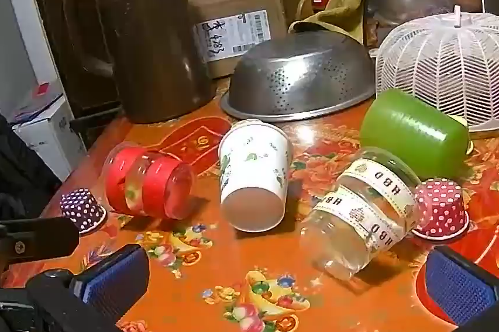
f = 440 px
Input: Which is nearer in depth, the white paper cup at (253, 149) or the brown jug?
Output: the white paper cup
Input: Which sits further from the lens, the steel colander or the green cup at (432, 141)?
Output: the steel colander
Input: Test: the white paper cup at (253, 149) width greater than 140 mm? (yes/no)
Output: no
Input: Quick question, how long is the white paper cup at (253, 149), in mm?
Output: 105 mm
Input: Roughly how far is the brown jug at (158, 70) from the white paper cup at (253, 149) in the actual scene, in mm?
Output: 342 mm
